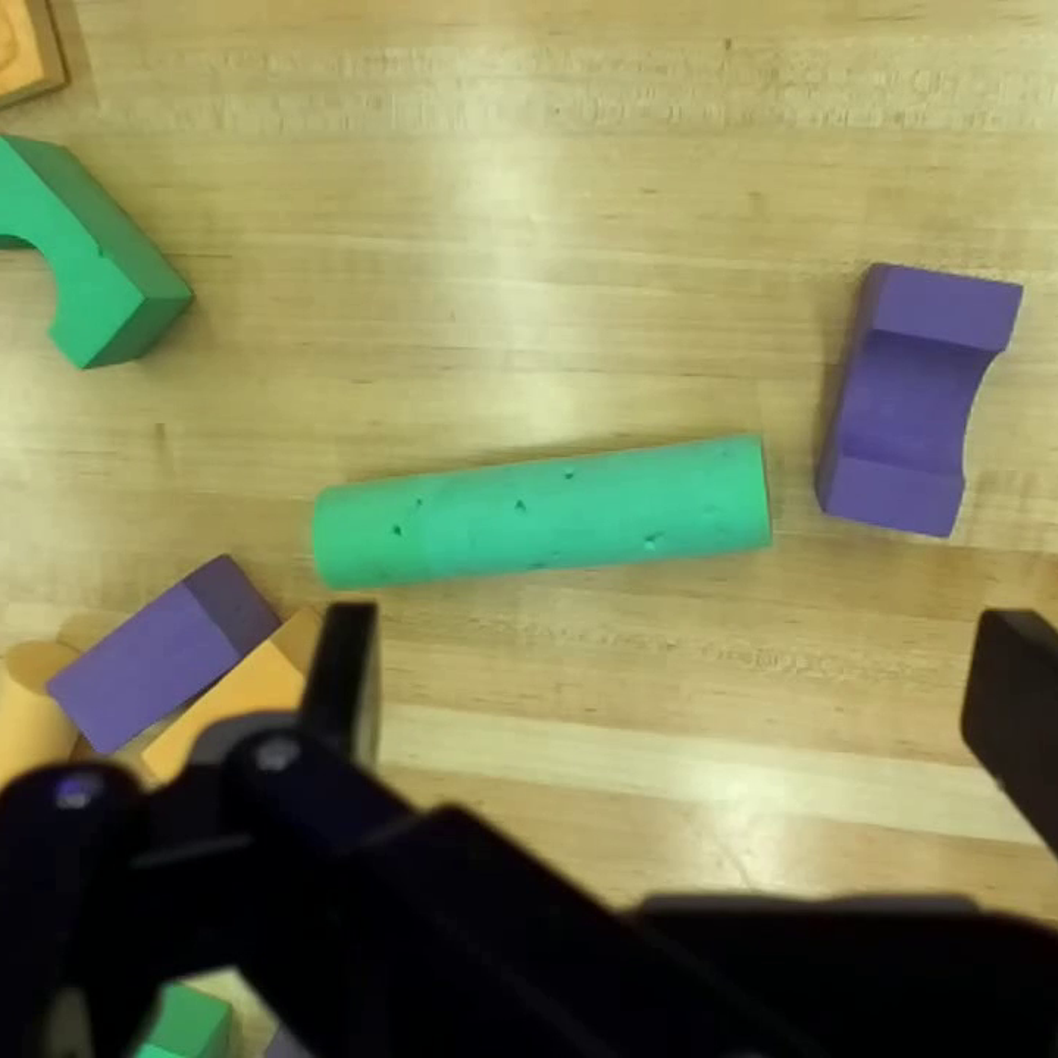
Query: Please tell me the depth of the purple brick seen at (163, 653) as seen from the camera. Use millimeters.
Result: 396 mm
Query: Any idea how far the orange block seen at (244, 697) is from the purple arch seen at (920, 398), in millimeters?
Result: 250 mm
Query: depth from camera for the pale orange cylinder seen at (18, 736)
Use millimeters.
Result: 421 mm
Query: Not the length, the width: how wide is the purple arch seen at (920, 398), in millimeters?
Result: 41 mm
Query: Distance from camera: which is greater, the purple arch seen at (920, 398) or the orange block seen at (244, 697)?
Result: The orange block
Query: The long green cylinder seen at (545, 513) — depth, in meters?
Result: 0.354 m
